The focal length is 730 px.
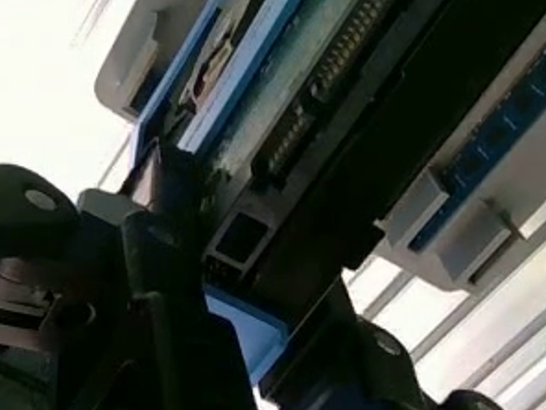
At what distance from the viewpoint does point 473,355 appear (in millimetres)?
412

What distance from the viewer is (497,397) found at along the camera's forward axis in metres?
0.43

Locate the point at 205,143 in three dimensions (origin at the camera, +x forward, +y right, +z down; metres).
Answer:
(0.157, -0.015, -0.013)

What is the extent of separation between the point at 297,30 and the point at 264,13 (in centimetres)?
2.1

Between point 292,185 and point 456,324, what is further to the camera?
point 456,324

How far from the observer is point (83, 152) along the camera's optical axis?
336 mm

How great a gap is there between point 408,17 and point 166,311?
0.185ft

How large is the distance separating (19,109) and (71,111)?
0.078 ft

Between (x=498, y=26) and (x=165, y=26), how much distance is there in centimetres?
21.2

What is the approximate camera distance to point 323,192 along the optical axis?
4.84 inches

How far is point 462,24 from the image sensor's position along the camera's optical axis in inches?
4.45

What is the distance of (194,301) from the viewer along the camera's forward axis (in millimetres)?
106

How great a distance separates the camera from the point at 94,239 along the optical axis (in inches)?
4.56

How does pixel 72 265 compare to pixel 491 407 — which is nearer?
pixel 72 265

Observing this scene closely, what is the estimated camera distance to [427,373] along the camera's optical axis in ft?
1.37

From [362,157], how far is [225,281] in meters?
0.03

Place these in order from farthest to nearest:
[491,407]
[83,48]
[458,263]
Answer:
[458,263], [83,48], [491,407]

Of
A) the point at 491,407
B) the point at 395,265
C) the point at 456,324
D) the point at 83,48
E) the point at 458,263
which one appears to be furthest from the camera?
the point at 456,324

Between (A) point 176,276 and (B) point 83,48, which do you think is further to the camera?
(B) point 83,48

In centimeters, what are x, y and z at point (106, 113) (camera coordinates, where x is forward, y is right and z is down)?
(32.8, -7.6, -4.1)

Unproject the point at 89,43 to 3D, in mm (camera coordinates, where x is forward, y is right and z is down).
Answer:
(313, -79, -69)

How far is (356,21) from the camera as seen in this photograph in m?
0.12
